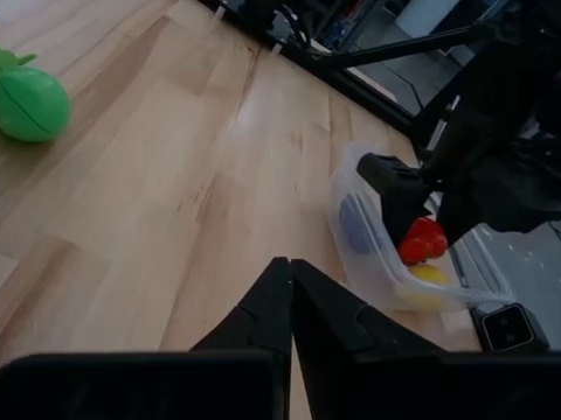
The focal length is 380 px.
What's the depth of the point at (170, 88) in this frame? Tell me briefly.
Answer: Around 40.0 centimeters.
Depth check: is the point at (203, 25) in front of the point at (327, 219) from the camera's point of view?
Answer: No.
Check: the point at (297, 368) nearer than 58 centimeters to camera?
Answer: Yes.
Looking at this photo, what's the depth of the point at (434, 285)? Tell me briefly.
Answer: Roughly 31.4 centimeters.
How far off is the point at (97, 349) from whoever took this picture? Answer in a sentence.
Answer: The point at (97, 349) sits about 20.1 centimeters away.
